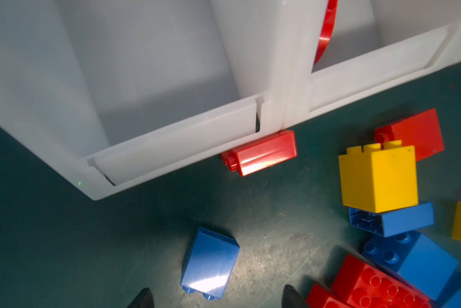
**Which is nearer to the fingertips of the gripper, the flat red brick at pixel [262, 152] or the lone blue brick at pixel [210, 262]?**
That would be the lone blue brick.

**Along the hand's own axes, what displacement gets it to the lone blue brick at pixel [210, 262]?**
Move the gripper 0.003 m to the left, 0.027 m down and 0.039 m forward.

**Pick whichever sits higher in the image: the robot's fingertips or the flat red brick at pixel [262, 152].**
The flat red brick at pixel [262, 152] is higher in the image.

